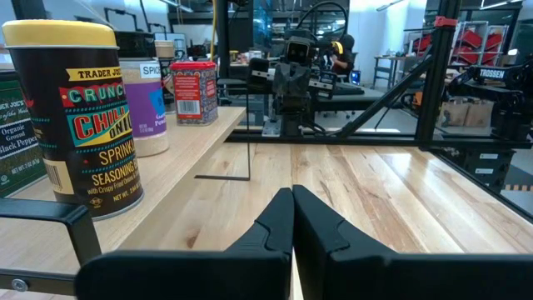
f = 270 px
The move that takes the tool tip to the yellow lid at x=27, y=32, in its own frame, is 0.126 m left, 0.066 m up and 0.043 m forward.
